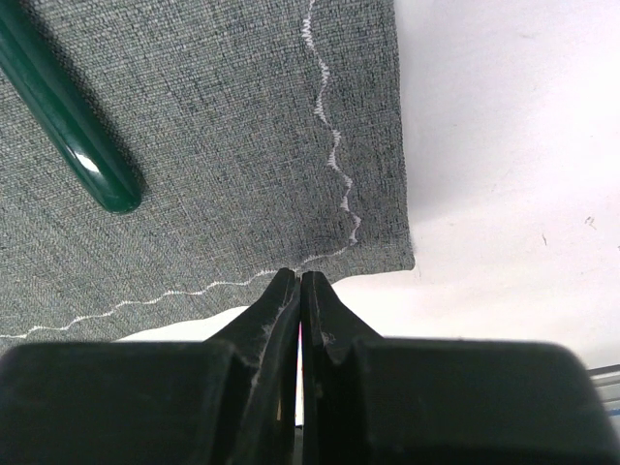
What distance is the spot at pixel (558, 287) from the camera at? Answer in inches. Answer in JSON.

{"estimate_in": 7.4}

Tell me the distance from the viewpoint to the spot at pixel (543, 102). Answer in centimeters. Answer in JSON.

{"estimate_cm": 12.4}

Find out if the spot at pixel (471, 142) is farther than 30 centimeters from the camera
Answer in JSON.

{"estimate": false}

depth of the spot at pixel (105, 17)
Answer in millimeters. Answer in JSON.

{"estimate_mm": 99}

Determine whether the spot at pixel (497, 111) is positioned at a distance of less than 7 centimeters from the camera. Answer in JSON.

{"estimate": false}

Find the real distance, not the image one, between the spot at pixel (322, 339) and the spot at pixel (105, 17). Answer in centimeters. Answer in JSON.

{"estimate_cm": 9.9}

